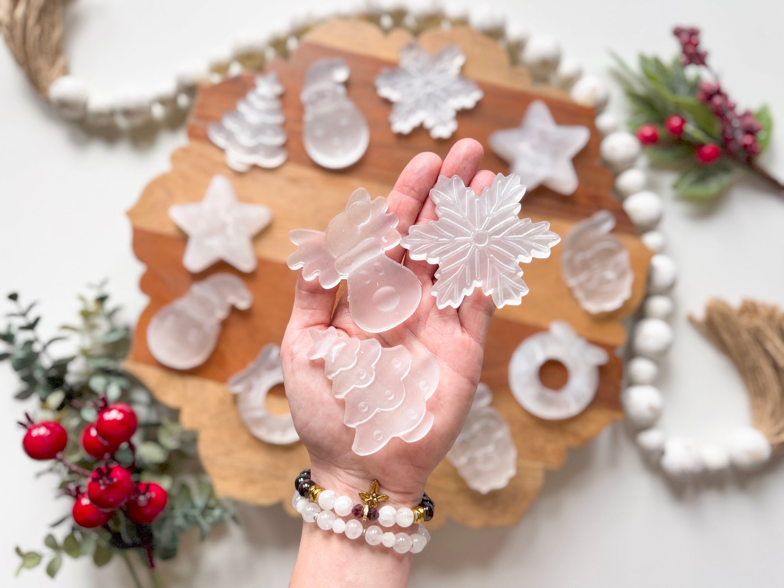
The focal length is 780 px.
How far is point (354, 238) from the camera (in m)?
0.38
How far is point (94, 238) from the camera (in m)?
0.51
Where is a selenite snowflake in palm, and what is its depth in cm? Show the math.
Location: (479, 240)
Endpoints: (407, 248), (554, 233)
Size in pixels = sqrt((554 - 407)**2 + (248 - 233)**2) = 148 px
Actual size ~ 7.2 cm
Depth = focal length * actual size / size in pixels = 780 * 7.2 / 148 = 37.9 cm
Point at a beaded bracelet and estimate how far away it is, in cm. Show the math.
Location: (366, 505)
Endpoints: (294, 487), (430, 518)
Size in pixels = sqrt((430 - 294)**2 + (518 - 487)**2) = 139 px
Actual size ~ 6.6 cm
Depth = focal length * actual size / size in pixels = 780 * 6.6 / 139 = 37.0 cm
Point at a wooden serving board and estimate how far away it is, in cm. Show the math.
Location: (315, 211)
Endpoints: (138, 258), (644, 266)
Size in pixels = sqrt((644 - 138)**2 + (266 - 258)**2) = 506 px
Actual size ~ 30.8 cm
Depth = focal length * actual size / size in pixels = 780 * 30.8 / 506 = 47.5 cm
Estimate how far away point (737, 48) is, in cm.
52.4
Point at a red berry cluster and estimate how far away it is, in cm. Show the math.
Location: (105, 472)
Endpoints: (28, 418), (150, 521)
Size in pixels = sqrt((150 - 28)**2 + (521 - 418)**2) = 160 px
Actual size ~ 8.5 cm
Depth = focal length * actual size / size in pixels = 780 * 8.5 / 160 = 41.4 cm
